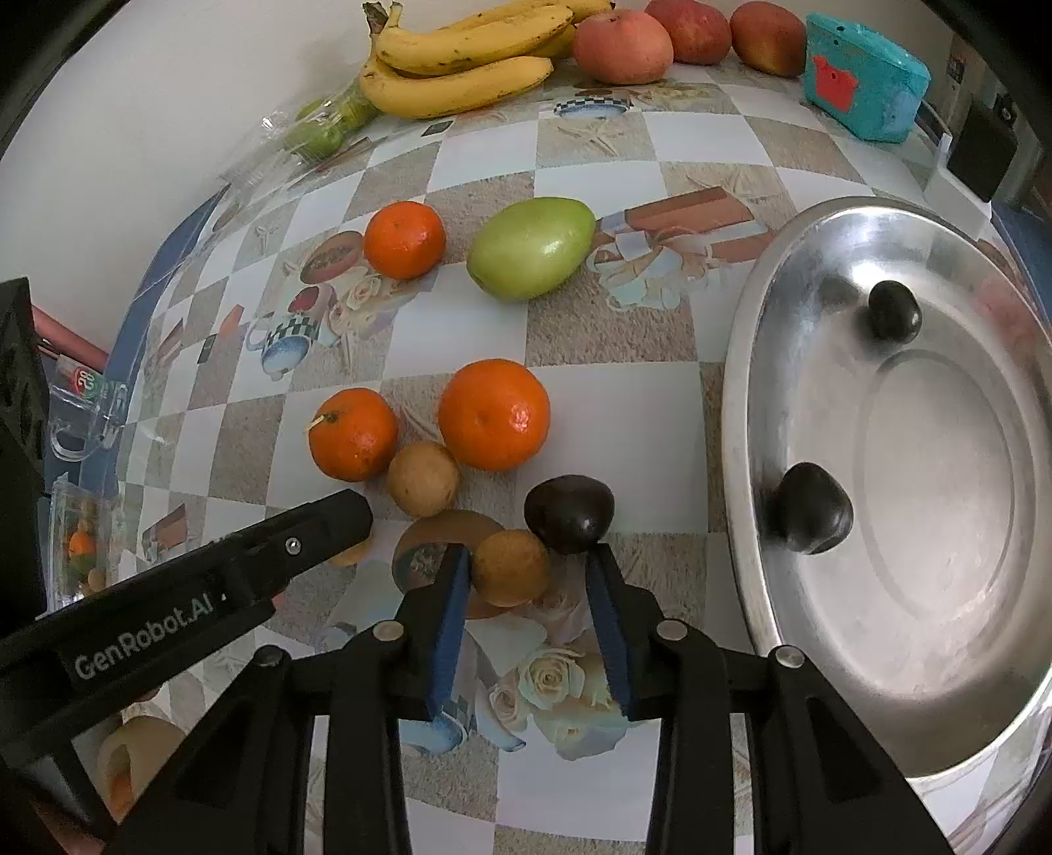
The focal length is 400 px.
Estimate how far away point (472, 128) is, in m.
0.211
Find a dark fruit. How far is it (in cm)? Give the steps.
Position in the image: (567, 512)
Edges: (524, 514), (613, 514)
Size in pixels = 613 - 524 = 89 px
True size ≈ 2.7 cm
Depth = focal length × true size / size in pixels = 400 × 2.7 / 89 = 12.1 cm
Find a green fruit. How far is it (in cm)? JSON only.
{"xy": [531, 247], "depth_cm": 13.3}
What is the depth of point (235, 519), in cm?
18.2
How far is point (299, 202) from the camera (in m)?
0.250
